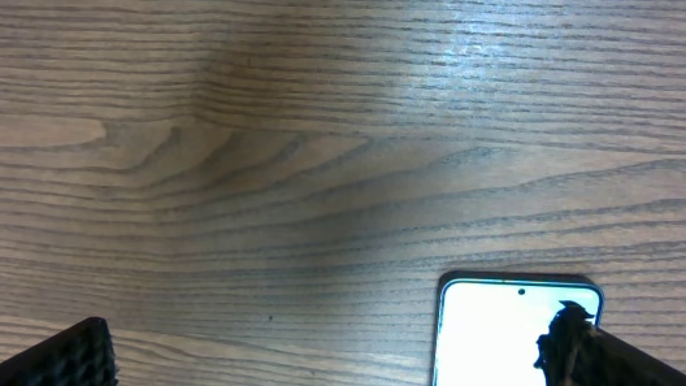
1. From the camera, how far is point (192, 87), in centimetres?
20 centimeters.
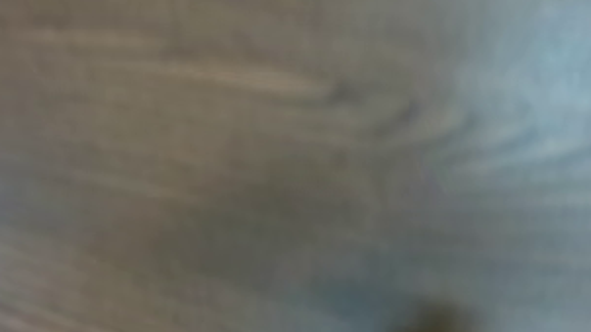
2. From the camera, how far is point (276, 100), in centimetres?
34 centimeters.
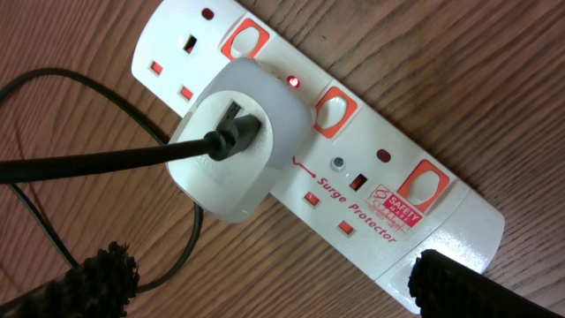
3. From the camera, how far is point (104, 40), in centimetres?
19 centimeters.
